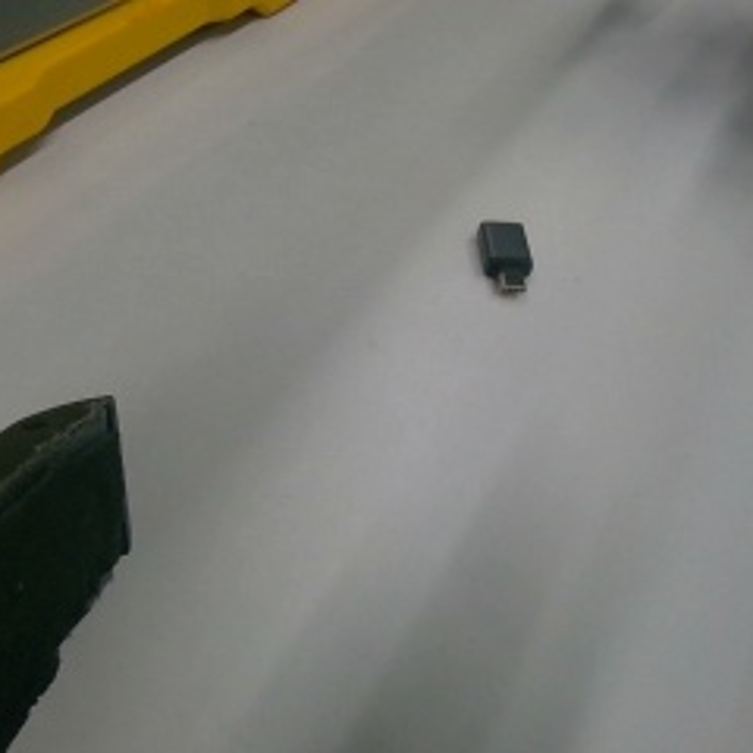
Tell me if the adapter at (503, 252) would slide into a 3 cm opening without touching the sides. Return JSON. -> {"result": true}
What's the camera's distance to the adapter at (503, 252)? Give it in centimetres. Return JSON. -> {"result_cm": 21.2}
